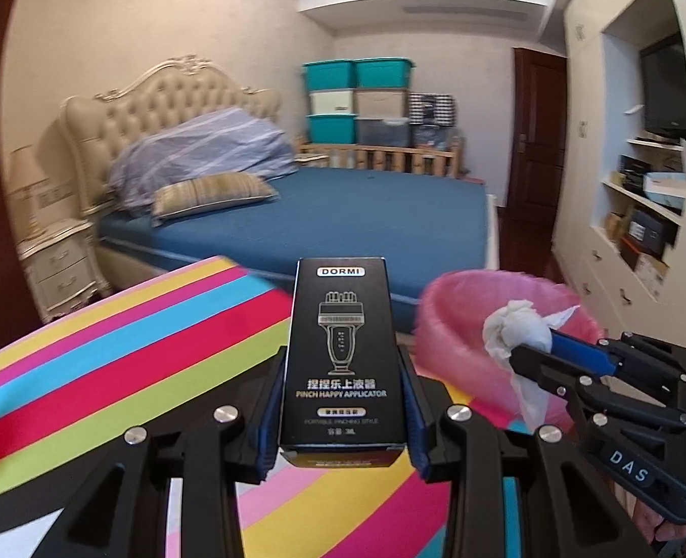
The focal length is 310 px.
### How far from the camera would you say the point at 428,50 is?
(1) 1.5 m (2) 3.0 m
2

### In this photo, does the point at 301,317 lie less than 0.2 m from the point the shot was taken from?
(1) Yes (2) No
1

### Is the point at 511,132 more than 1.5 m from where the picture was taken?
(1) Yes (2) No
1

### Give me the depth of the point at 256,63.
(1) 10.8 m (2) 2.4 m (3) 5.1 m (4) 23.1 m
2

